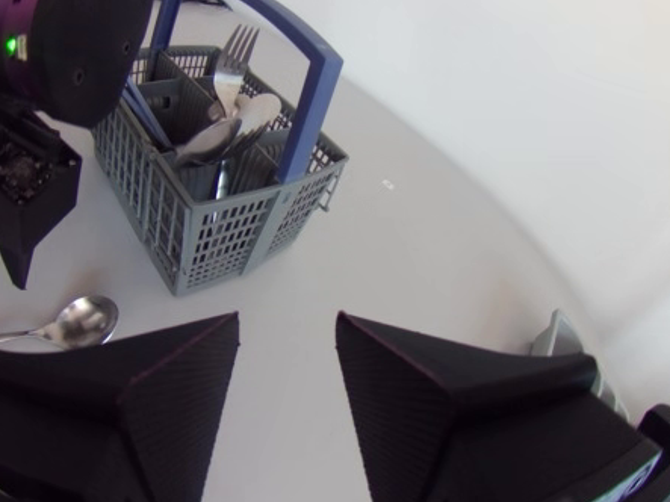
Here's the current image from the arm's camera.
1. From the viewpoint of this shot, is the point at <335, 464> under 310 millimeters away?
yes
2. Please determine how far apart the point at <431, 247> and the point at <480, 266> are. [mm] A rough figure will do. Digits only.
101
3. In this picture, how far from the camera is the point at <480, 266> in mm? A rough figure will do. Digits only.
501
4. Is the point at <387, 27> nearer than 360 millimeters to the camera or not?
no
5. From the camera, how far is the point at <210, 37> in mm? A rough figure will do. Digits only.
621
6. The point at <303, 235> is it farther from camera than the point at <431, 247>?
no
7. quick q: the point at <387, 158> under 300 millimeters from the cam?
no
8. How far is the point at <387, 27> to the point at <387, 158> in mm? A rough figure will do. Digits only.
344
